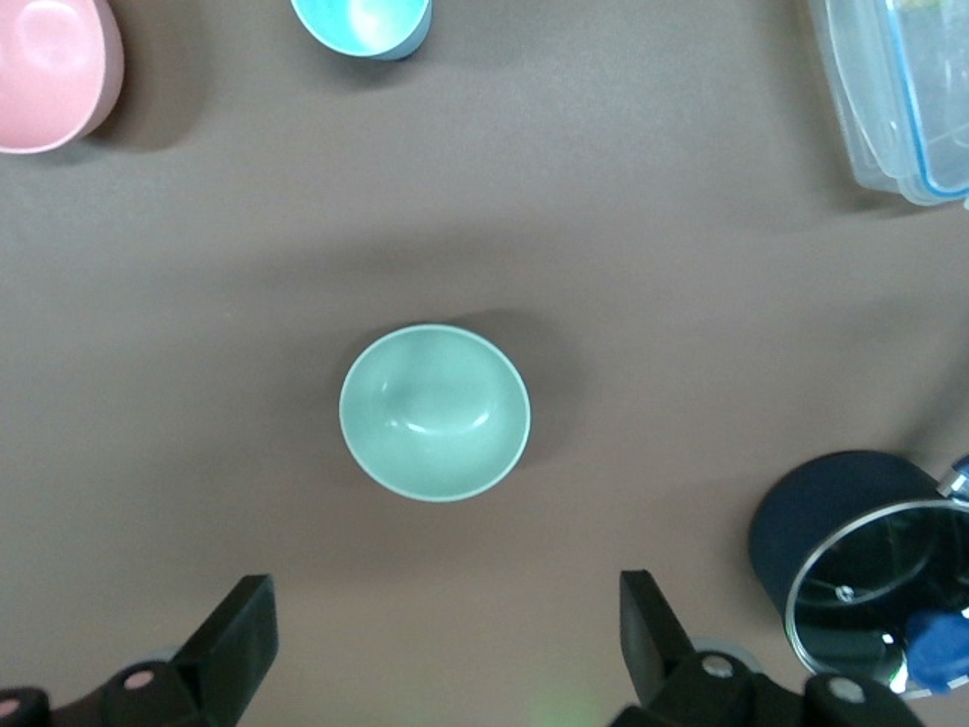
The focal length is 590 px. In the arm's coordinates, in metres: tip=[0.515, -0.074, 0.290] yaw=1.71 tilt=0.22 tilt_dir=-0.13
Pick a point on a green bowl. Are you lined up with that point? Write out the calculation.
Green bowl: at (435, 409)
Going straight down, the gripper lands at: (491, 320)
Error right in the image ≈ -0.045 m
Error up in the image ≈ -0.072 m
Image right, in the arm's axes = (cos(yaw), sin(yaw)) = (cos(1.71), sin(1.71)) = (-0.139, 0.990)
Image up, in the arm's axes = (-sin(yaw), cos(yaw)) = (-0.990, -0.139)
Move = error right * image right + error up * image up = -0.045 * (-0.139, 0.990) + (-0.072) * (-0.990, -0.139) = (0.078, -0.035) m
New position = tip + move = (0.515, -0.074) + (0.078, -0.035) = (0.593, -0.109) m
Length of the move = sqrt(0.078^2 + (-0.035)^2) = 0.085 m
Lined up (within 0.02 m)? 0.085 >= 0.02, so no
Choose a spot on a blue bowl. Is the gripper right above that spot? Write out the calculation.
Blue bowl: at (365, 29)
Going straight down, the gripper lands at: (491, 320)
Error right in the image ≈ -0.078 m
Error up in the image ≈ 0.197 m
Image right, in the arm's axes = (cos(yaw), sin(yaw)) = (cos(1.71), sin(1.71)) = (-0.139, 0.990)
Image up, in the arm's axes = (-sin(yaw), cos(yaw)) = (-0.990, -0.139)
Move = error right * image right + error up * image up = -0.078 * (-0.139, 0.990) + 0.197 * (-0.990, -0.139) = (-0.184, -0.105) m
New position = tip + move = (0.515, -0.074) + (-0.184, -0.105) = (0.331, -0.179) m
Length of the move = sqrt((-0.184)^2 + (-0.105)^2) = 0.212 m
Lined up (within 0.02 m)? 0.212 >= 0.02, so no
